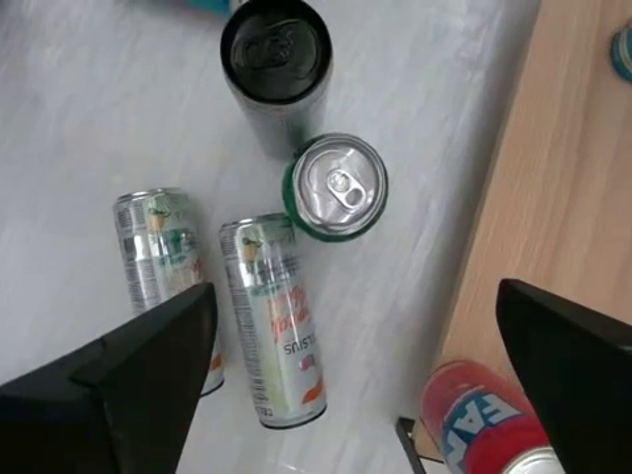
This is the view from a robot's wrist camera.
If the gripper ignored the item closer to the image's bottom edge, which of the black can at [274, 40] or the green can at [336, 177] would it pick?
the black can
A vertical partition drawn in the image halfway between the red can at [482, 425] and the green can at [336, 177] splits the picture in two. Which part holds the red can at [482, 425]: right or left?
right
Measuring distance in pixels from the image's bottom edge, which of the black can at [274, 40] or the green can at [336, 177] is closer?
the green can
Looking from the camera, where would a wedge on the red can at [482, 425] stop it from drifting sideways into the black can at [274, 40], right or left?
left
